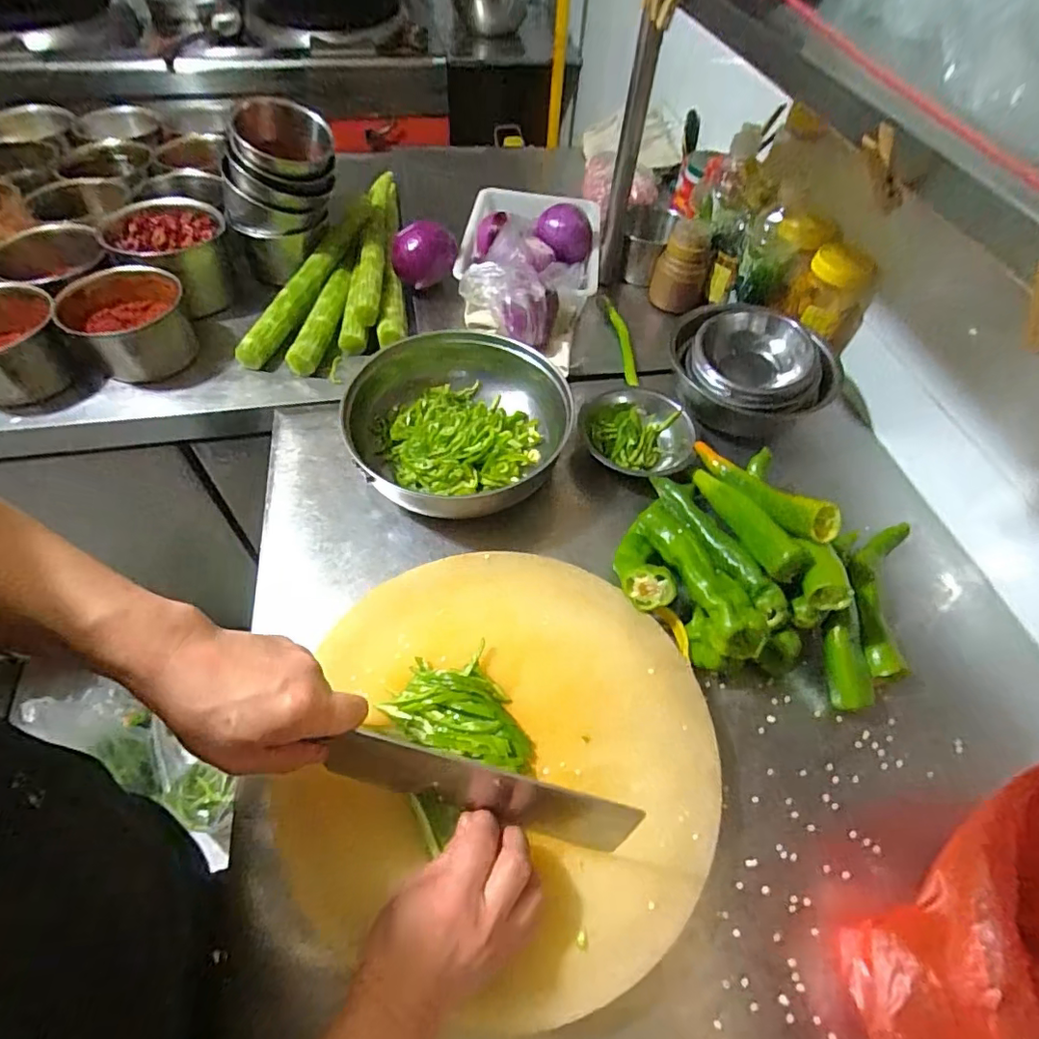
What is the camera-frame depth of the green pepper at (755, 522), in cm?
57.6
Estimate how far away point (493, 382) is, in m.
0.619
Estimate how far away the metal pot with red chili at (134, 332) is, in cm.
74.5
